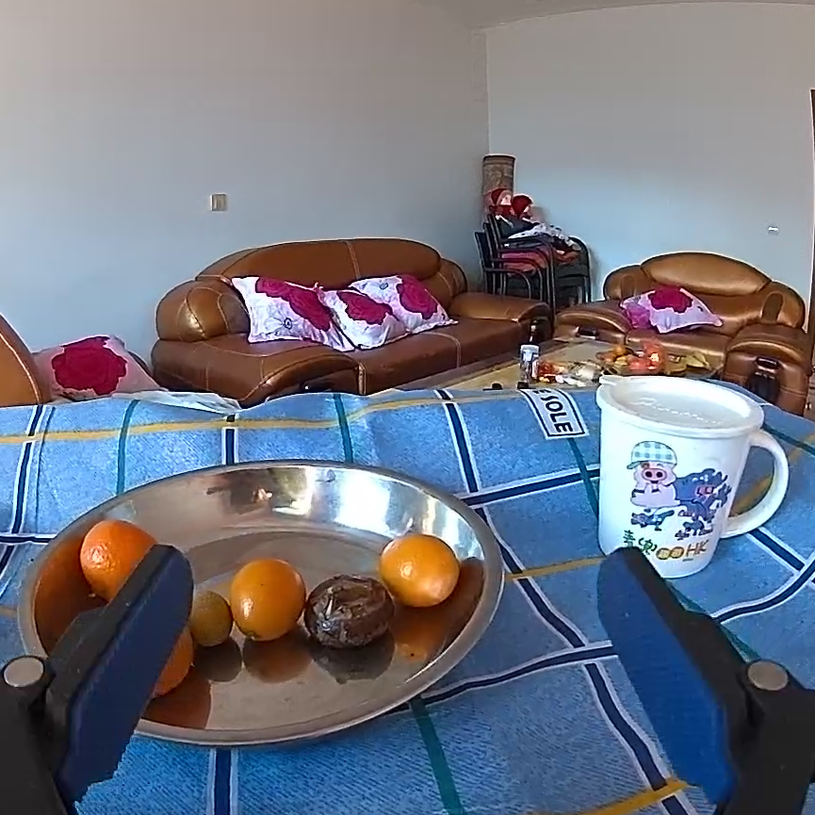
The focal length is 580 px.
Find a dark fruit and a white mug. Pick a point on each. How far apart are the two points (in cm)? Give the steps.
Dark fruit: pixel (350, 611), depth ≈ 24.6 cm
White mug: pixel (676, 441), depth ≈ 26.4 cm
Offset in the image plane ≈ 17.6 cm
Depth offset = 26.4 - 24.6 = 1.8 cm
Total distance = sqrt(offset in the image plane^2 + depth offset^2) = sqrt(17.6^2 + 1.8^2) = 17.7 cm
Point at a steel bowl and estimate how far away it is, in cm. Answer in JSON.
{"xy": [319, 517], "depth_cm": 35.7}
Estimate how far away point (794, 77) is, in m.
2.84
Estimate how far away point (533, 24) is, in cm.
393.8
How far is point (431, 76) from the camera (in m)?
3.82
